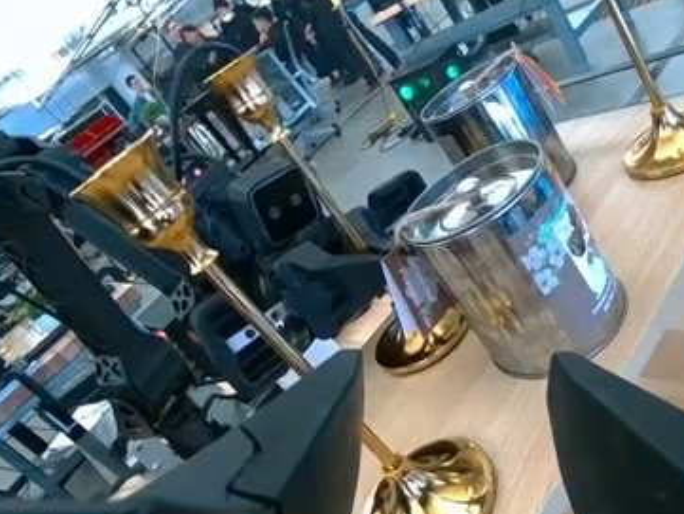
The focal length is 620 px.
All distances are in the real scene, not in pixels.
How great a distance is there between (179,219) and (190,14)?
545.8cm

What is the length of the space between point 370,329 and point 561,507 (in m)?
0.268

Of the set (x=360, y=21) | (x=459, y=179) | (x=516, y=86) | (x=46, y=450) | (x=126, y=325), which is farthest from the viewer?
(x=360, y=21)

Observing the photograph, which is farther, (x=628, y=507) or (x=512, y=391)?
(x=512, y=391)

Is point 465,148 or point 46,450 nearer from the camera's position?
point 465,148

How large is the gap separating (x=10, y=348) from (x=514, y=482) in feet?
6.714

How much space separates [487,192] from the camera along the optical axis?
0.269m

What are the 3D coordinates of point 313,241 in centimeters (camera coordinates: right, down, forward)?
(-1.8, -1.0, 42.3)

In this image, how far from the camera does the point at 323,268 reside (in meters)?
0.396

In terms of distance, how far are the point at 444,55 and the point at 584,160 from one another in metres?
3.386

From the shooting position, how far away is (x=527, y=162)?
0.877 feet

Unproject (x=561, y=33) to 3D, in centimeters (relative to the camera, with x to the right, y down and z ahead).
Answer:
(122.9, -124.9, 335.0)

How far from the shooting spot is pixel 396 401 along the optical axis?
1.134 ft

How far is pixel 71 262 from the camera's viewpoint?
63.7 cm

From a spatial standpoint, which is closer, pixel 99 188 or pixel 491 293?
pixel 99 188

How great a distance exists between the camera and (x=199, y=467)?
0.065 meters

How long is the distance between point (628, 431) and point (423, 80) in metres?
3.780

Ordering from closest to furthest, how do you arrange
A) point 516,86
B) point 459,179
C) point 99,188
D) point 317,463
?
point 317,463 → point 99,188 → point 459,179 → point 516,86

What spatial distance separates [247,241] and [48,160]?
23.3 centimetres

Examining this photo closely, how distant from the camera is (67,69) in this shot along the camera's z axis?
479.4cm

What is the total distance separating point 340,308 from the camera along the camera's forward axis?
40.0cm

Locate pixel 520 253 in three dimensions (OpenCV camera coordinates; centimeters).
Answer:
(7.5, -0.2, 25.2)

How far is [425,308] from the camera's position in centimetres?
30.5
